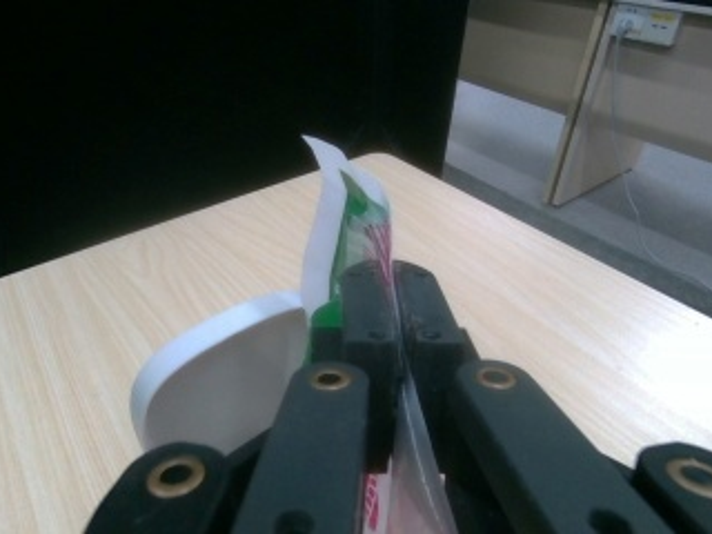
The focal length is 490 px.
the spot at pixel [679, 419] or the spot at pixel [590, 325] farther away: spot at pixel [590, 325]
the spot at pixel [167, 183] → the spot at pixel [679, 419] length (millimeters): 900
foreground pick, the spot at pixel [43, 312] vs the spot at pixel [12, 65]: spot at pixel [43, 312]
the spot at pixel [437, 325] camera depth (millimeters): 85
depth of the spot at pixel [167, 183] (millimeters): 953
